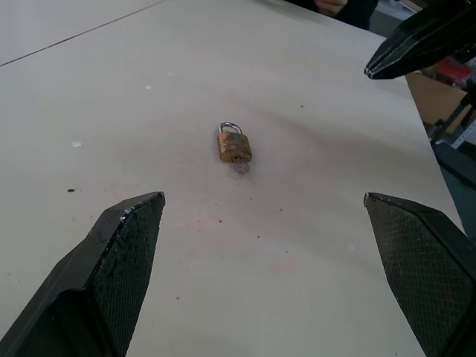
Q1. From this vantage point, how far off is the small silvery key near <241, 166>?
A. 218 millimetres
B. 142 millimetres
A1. A

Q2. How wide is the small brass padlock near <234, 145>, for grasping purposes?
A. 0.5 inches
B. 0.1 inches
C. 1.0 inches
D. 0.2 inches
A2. C

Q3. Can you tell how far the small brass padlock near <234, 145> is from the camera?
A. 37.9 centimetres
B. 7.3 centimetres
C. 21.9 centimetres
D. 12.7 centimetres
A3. C

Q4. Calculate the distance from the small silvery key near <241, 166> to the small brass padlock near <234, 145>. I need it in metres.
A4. 0.016 metres

